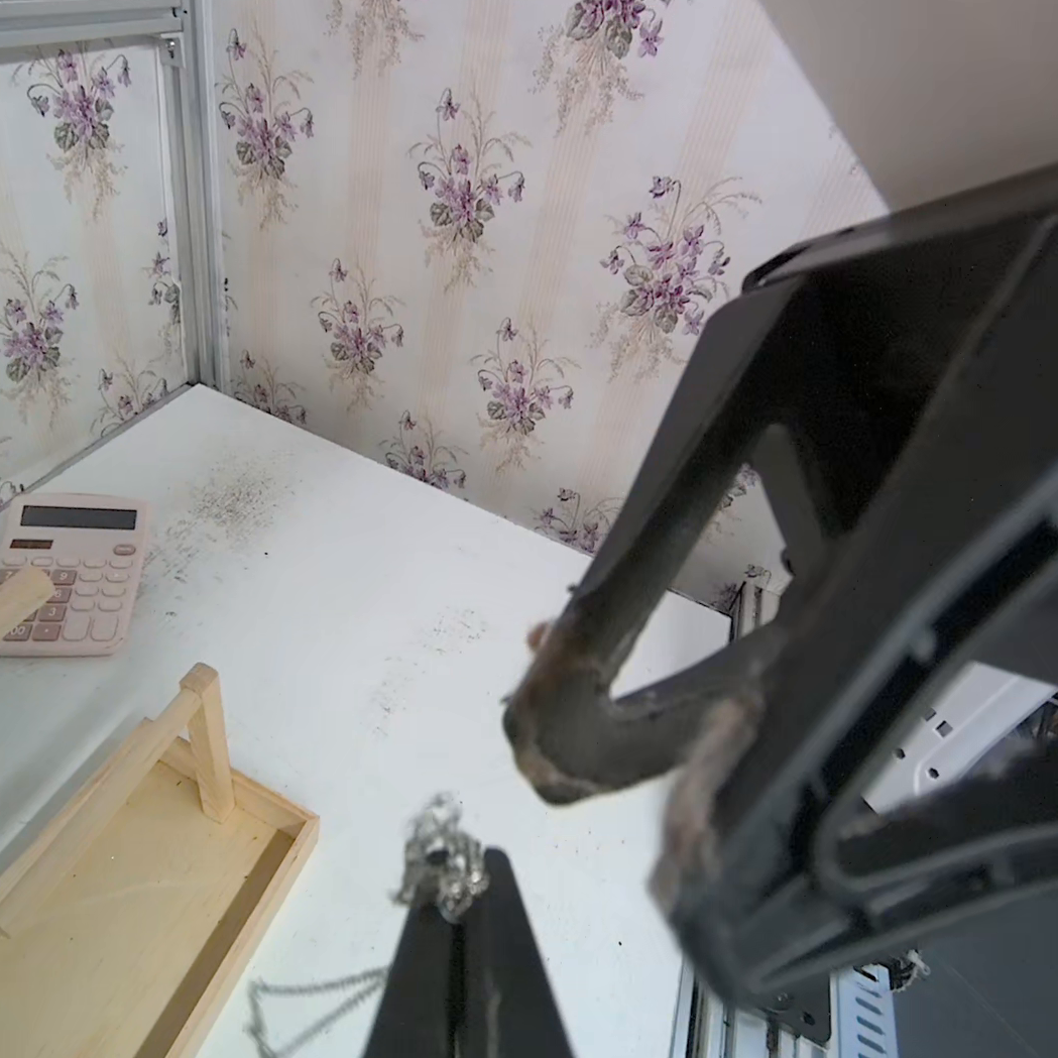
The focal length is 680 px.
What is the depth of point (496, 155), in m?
0.659
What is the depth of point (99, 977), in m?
0.412
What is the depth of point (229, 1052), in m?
0.399
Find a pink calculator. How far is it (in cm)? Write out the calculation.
Location: (68, 533)
Edge pixels: (65, 655), (72, 494)
Apparent span = √((72 - 65)² + (655 - 494)²) = 161 px
True span ≈ 15.0 cm
Distance from the camera = focal length · true span / apparent span = 680 · 15.0 / 161 = 63.4 cm
